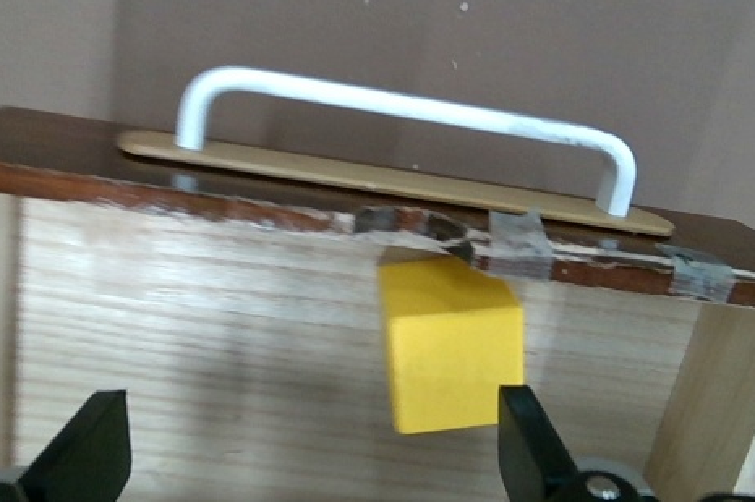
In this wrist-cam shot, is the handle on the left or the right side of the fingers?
Left, that's it.

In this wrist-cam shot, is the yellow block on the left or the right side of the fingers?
Right, that's it.

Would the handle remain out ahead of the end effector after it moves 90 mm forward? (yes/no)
No

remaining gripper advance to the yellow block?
Approximately 54 mm.

